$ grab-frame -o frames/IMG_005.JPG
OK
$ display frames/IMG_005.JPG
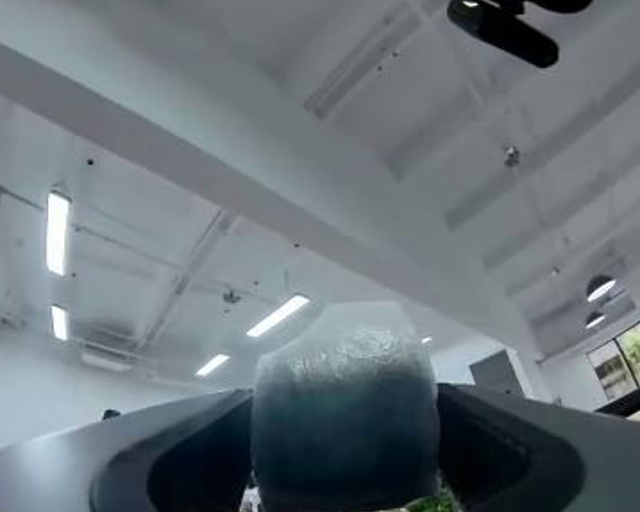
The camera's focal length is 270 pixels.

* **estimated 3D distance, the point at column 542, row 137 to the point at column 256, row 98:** 11.0 ft
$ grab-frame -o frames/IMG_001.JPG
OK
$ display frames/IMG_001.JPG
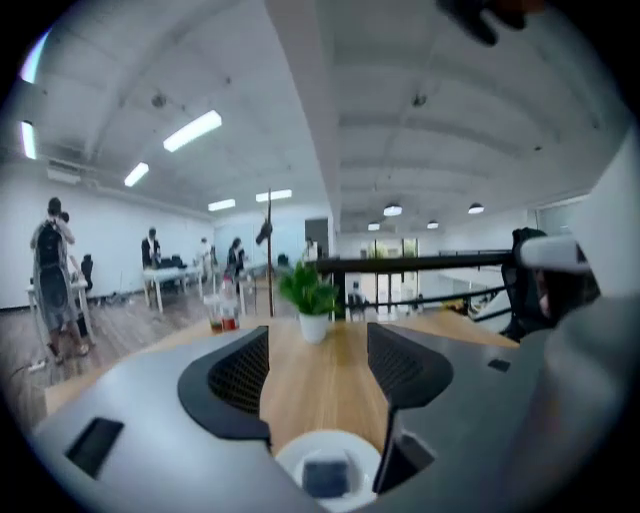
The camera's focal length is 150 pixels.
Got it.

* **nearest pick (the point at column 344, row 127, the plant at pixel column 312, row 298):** The plant at pixel column 312, row 298
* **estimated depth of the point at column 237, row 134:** 8.5 ft
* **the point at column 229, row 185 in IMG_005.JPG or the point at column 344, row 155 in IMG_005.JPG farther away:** The point at column 344, row 155 in IMG_005.JPG
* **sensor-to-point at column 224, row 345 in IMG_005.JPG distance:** 18.5 ft
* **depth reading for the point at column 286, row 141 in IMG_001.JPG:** 10.0 ft
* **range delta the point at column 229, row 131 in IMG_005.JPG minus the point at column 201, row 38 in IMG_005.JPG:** -1.0 ft
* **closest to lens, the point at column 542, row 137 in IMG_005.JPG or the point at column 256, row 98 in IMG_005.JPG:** The point at column 256, row 98 in IMG_005.JPG
